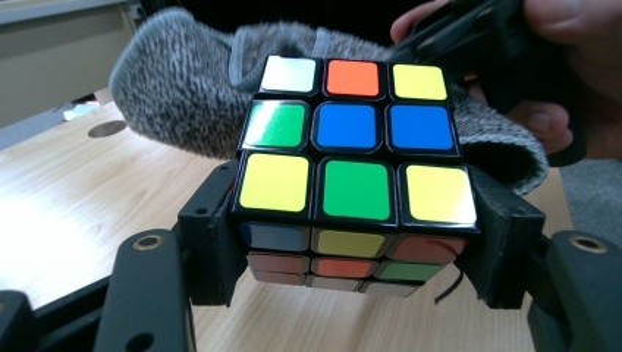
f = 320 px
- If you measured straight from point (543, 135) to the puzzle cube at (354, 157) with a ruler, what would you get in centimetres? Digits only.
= 12.0
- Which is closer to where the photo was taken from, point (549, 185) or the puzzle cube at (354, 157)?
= puzzle cube at (354, 157)
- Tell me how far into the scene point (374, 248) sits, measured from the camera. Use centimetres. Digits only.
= 8.1
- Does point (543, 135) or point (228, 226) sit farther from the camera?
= point (543, 135)
